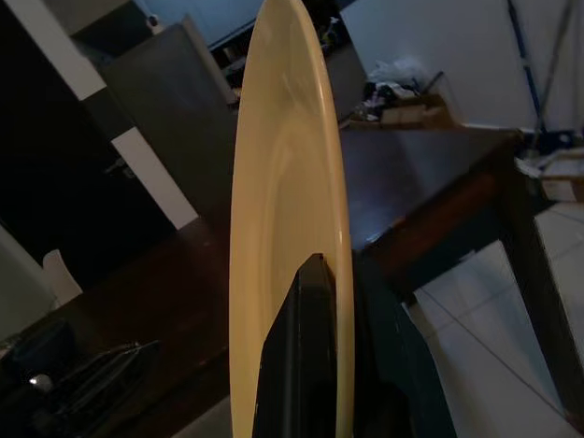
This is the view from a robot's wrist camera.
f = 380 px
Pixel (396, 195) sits 51.7 centimeters from the camera.
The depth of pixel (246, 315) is 21.1 centimeters.
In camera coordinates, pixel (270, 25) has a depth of 13.5 centimeters.
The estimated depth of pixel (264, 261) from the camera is 20.4 centimeters.
